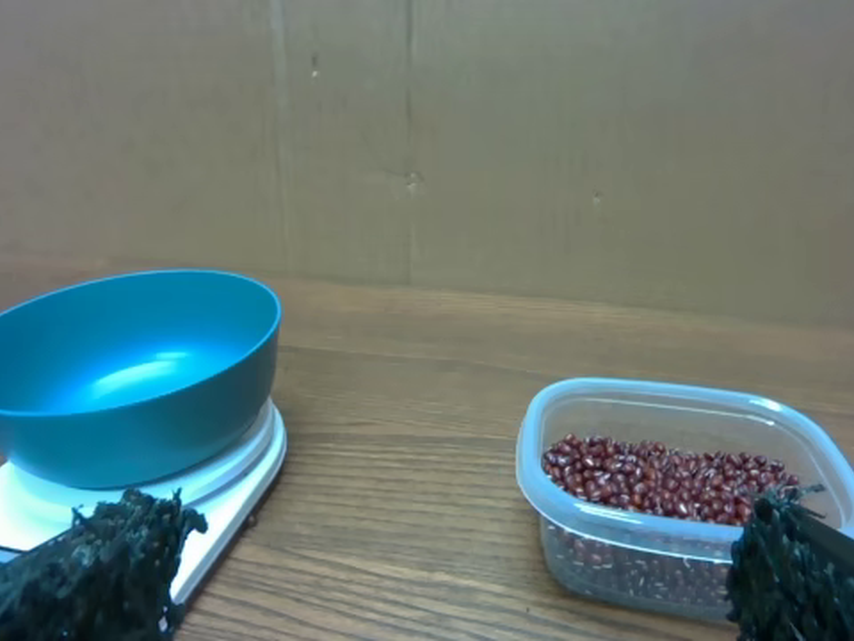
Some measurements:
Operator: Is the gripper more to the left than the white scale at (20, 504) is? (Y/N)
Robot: N.
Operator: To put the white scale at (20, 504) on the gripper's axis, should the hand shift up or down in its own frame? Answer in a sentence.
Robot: To aim directly at the white scale at (20, 504), the end effector must shift, in its own frame, down.
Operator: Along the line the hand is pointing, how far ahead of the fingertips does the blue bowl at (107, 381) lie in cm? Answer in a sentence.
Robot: Projected onto the approach axis, the distance from the fingertips to the blue bowl comes to 25.0 centimeters.
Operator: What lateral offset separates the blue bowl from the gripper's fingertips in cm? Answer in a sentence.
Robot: Compared with the fingertips, the blue bowl sits off to the side by 23.5 centimeters to the left.
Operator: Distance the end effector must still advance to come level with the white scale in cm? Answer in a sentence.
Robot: Moving straight along its axis, the tool tip reaches the level of the white scale after 16.4 centimeters.
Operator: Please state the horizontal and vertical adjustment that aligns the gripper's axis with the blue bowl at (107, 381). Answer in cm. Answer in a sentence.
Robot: Aligning the claw with the blue bowl at (107, 381) in the tool frame takes 23.5 centimeters to the left and 12.3 centimeters down.
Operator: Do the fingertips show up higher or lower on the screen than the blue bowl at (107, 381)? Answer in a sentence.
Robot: In the camera image, the fingertips appear lower than the blue bowl at (107, 381).
